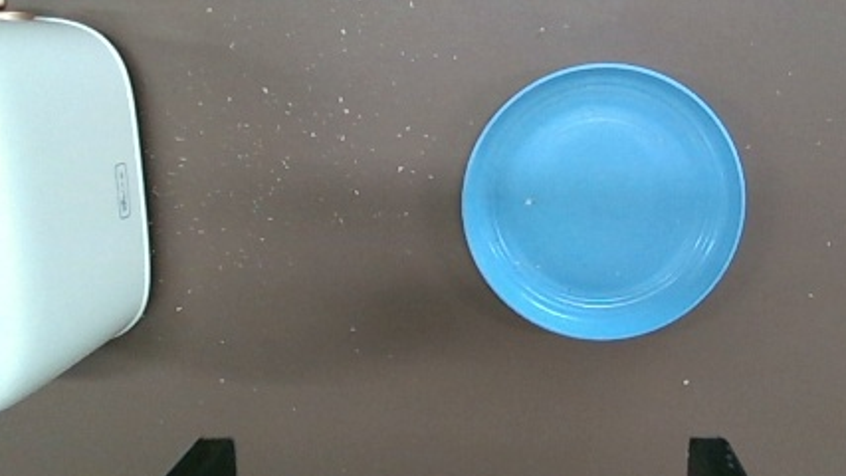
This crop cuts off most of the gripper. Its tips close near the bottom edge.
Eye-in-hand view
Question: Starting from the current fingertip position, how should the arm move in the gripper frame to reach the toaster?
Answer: Left 26.0 cm, then up 7.6 cm, then forward 25.6 cm.

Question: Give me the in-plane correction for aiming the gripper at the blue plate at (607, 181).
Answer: Right 7.7 cm, then up 1.6 cm.

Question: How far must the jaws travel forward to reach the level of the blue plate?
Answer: Roughly 39.2 cm.

